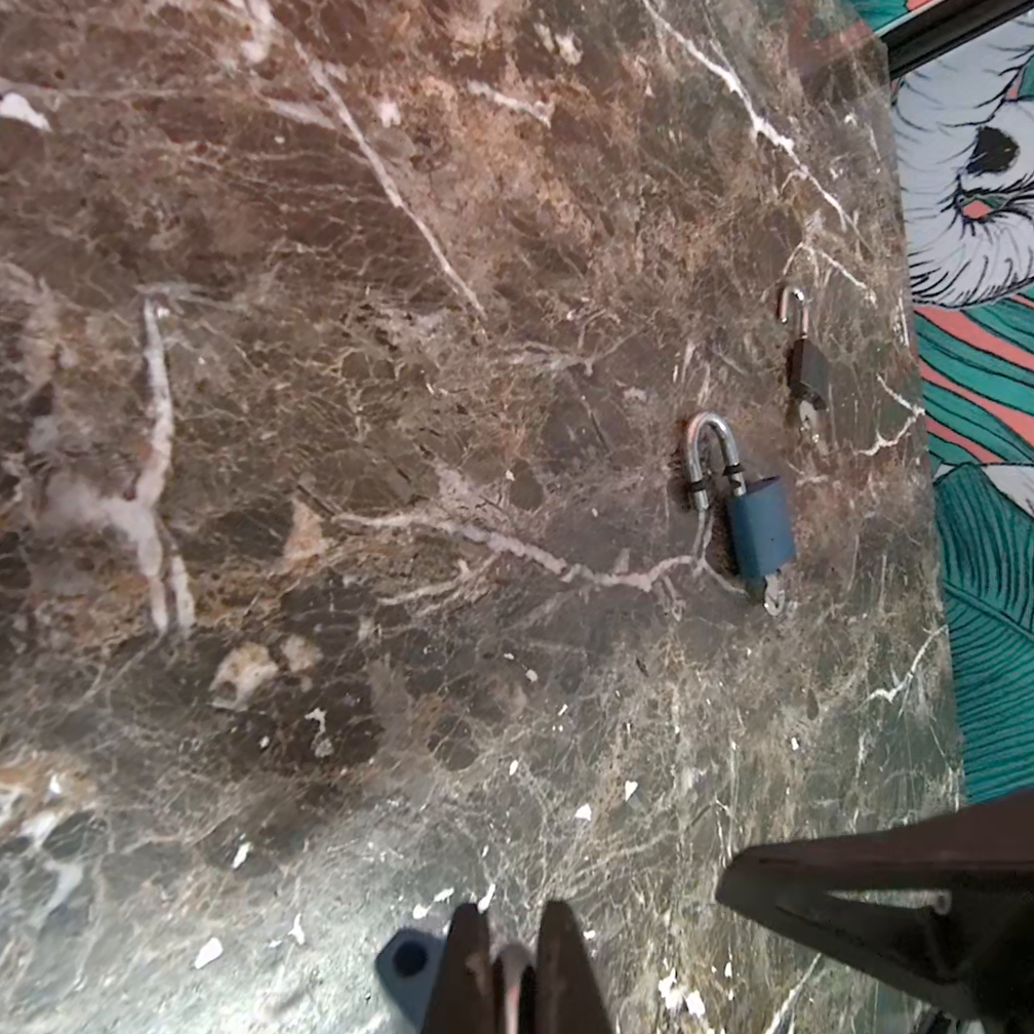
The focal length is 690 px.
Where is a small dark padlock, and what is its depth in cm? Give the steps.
Pixel: (808, 372)
Edges: (795, 287), (814, 409)
Size in the image = √((814 - 795)² + (409 - 287)²) = 123 px
True size ≈ 7.3 cm
Distance from the camera = focal length · true size / size in the image = 690 · 7.3 / 123 = 41.0 cm
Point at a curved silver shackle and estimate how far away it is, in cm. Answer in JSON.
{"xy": [706, 420], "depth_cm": 32.3}
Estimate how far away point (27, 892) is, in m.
0.136
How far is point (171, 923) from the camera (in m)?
0.154
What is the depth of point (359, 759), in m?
0.189
